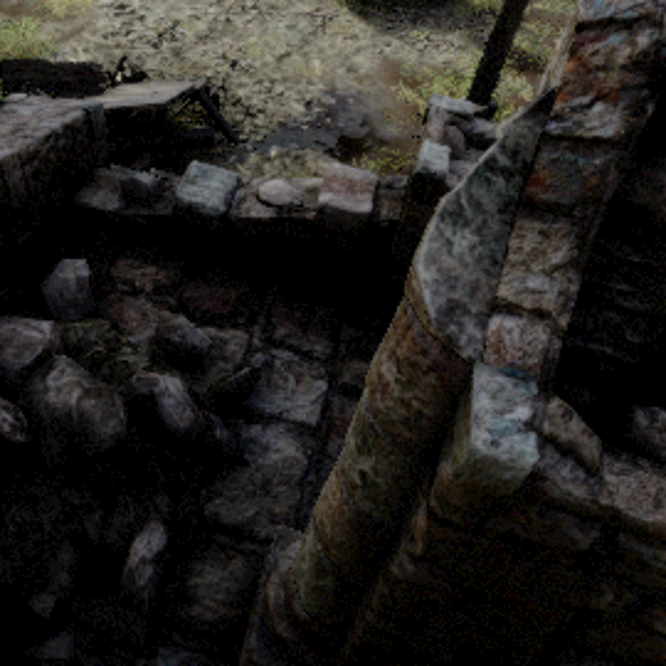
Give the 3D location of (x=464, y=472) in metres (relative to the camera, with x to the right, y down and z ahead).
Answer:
(0.45, 0.49, 2.90)

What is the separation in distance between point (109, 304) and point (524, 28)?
46.1ft

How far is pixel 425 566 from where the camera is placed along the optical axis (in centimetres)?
352

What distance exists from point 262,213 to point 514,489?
6329 mm

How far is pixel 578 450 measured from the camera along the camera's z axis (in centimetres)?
293

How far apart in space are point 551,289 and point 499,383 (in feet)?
1.31

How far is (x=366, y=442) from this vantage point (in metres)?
3.75

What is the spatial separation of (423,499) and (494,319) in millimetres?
870

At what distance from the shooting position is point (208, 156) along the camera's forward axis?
44.2 ft

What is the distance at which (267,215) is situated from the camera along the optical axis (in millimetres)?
8743

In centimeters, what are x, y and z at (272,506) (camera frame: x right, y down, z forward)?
(-60, 159, 730)

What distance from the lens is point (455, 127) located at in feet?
27.6

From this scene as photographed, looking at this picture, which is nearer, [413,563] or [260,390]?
[413,563]

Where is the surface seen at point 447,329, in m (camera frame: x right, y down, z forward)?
(0.41, -0.02, 3.05)

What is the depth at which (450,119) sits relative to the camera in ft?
27.6

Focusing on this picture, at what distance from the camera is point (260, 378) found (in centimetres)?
821

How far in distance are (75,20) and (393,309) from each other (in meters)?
10.9

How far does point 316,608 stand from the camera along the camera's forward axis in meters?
4.81

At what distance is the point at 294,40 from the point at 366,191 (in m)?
9.38
